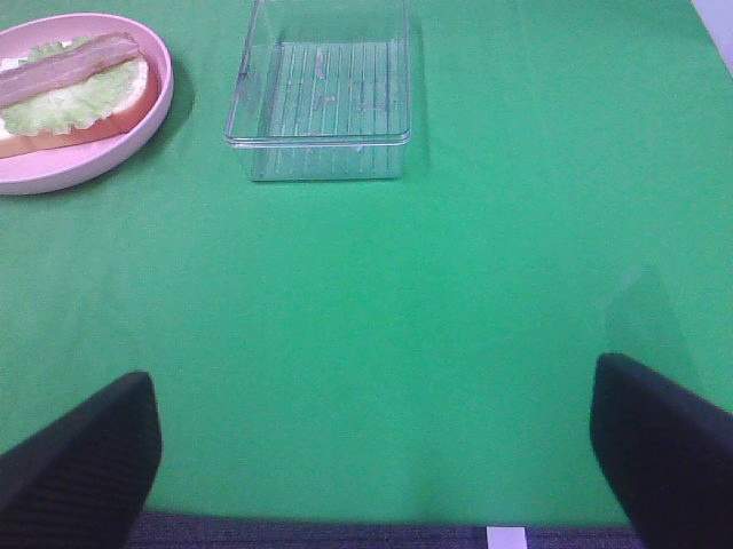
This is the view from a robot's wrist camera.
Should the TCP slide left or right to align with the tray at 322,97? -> left
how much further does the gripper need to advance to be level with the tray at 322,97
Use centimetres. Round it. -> 40
